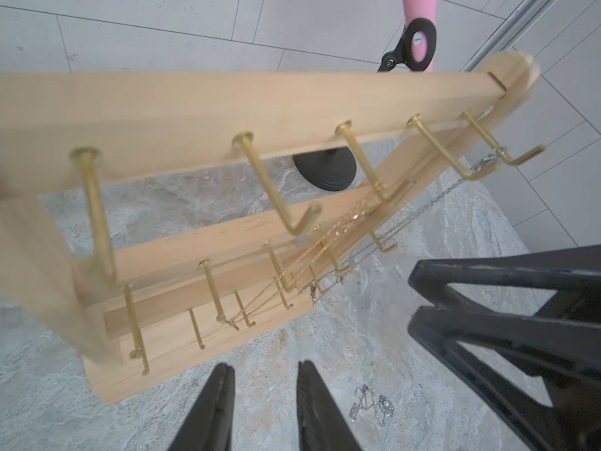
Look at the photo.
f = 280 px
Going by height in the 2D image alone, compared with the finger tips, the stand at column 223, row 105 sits higher.
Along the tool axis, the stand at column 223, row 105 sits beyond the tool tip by 0.014 m.
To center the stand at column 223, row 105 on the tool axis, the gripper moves 0.011 m to the left and 0.077 m up.
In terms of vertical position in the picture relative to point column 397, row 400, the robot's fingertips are further up.
